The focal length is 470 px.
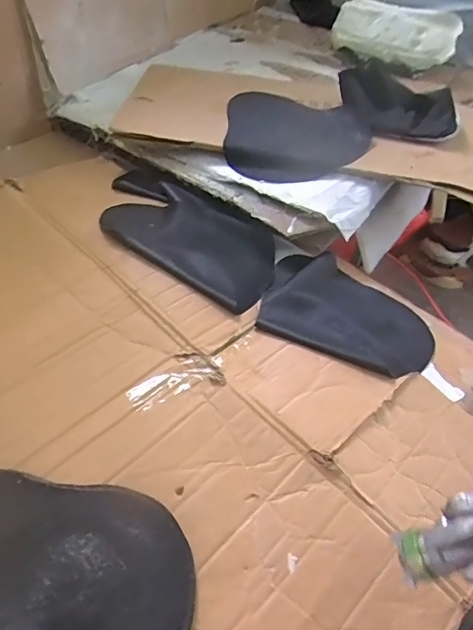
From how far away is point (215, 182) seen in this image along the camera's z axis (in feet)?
3.149

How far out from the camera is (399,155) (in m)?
0.983

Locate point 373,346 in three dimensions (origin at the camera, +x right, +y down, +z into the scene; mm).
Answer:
(220, 50, 760)

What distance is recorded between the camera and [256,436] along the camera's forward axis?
0.642 metres

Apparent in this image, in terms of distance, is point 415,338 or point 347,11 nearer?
point 415,338

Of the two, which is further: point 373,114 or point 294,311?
point 373,114

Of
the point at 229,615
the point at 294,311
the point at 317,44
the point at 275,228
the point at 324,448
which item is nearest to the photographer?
the point at 229,615

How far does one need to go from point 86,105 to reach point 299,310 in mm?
725

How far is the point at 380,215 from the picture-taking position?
0.977 m

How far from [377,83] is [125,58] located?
642 millimetres

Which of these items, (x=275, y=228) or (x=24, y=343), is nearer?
(x=24, y=343)

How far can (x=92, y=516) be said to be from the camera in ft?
1.820

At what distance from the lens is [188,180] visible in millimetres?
981

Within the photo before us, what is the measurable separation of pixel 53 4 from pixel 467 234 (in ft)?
4.978

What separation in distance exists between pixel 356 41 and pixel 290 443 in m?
1.093

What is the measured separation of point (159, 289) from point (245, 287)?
0.152 metres

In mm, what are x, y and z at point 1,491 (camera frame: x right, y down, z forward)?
(-281, 211, 565)

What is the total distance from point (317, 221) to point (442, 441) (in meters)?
0.442

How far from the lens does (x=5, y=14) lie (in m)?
0.968

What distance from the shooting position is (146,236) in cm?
86.2

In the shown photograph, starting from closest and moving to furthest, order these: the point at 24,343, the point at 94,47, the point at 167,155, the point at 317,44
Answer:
1. the point at 24,343
2. the point at 167,155
3. the point at 94,47
4. the point at 317,44

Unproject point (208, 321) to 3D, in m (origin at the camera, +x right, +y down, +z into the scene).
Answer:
(-0.046, 0.010, 0.766)

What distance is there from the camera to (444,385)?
0.753 metres
